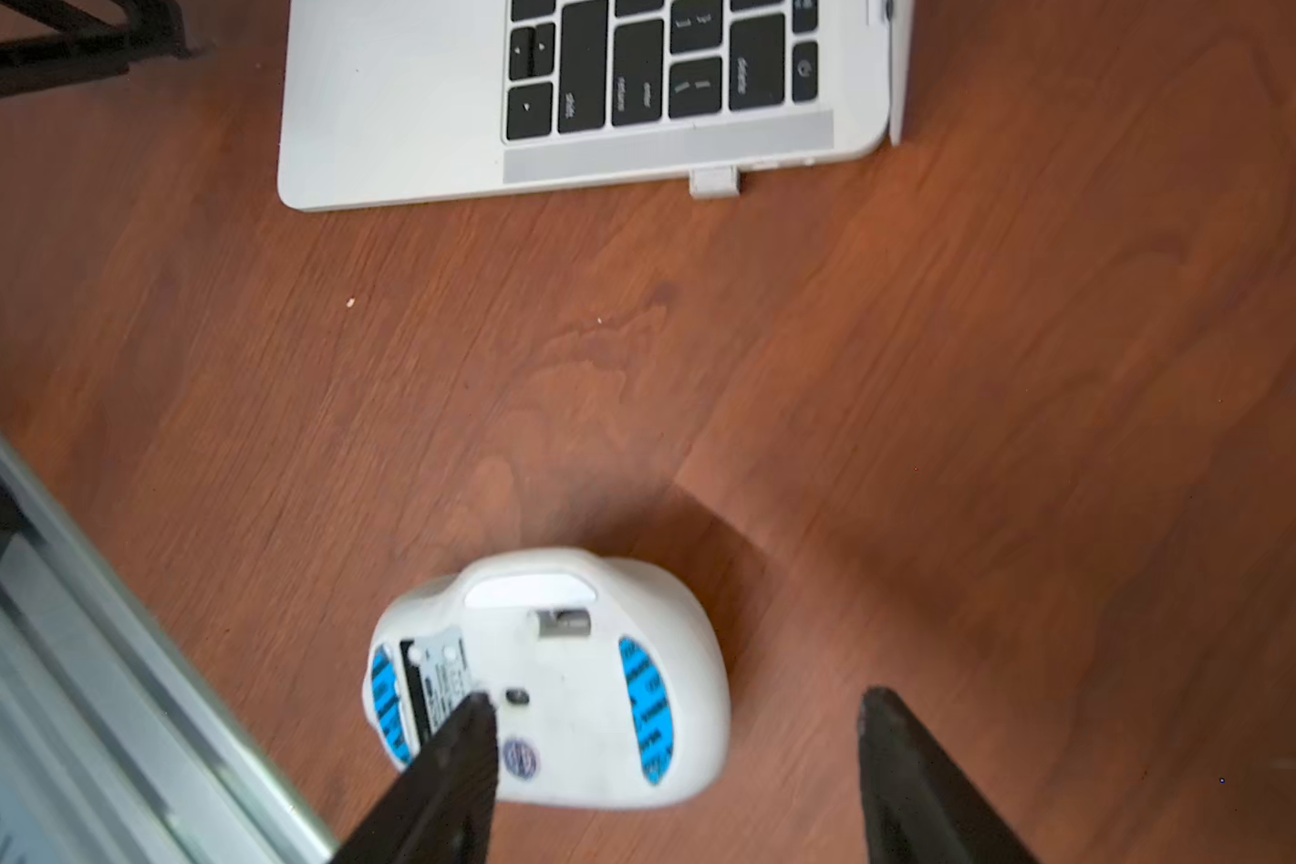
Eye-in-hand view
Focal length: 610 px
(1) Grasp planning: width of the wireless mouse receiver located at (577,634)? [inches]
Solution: About 2.5 in, judging by the image.
